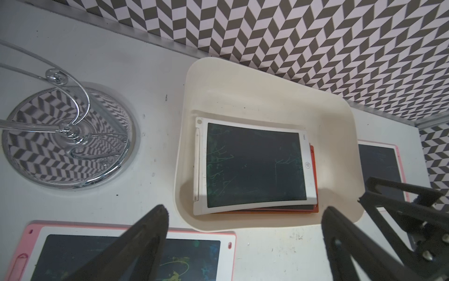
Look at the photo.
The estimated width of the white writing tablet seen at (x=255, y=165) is 17 centimeters.
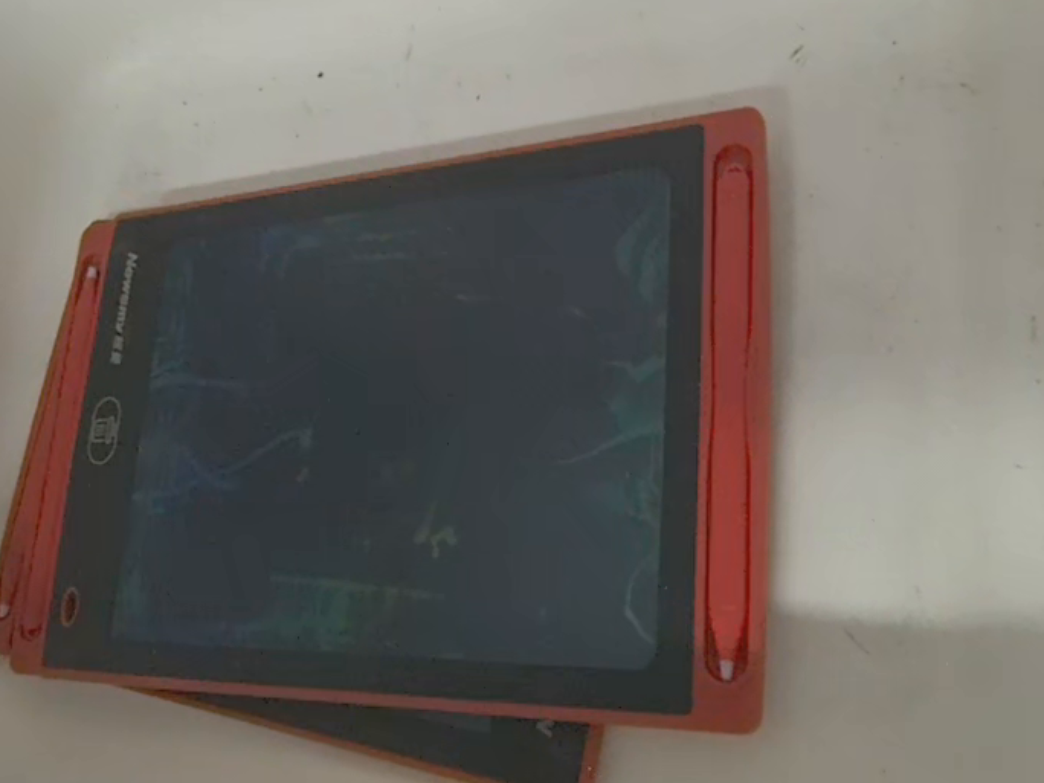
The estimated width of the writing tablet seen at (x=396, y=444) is 15 centimeters.
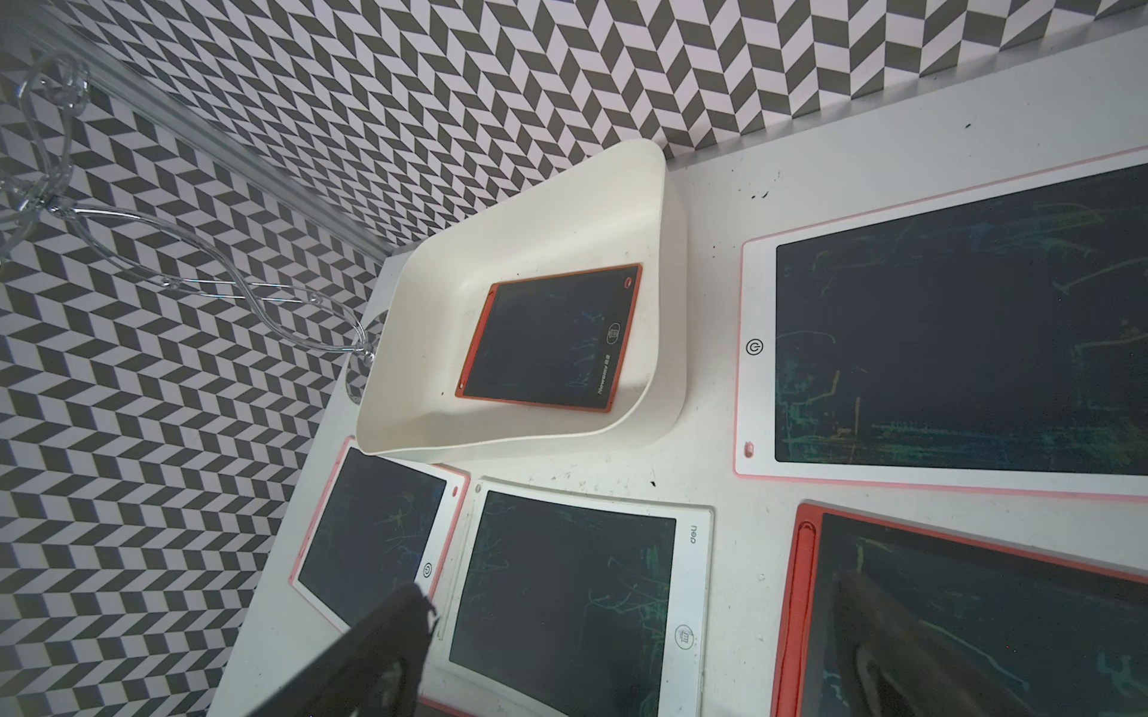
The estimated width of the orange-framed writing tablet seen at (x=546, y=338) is 14 centimeters.
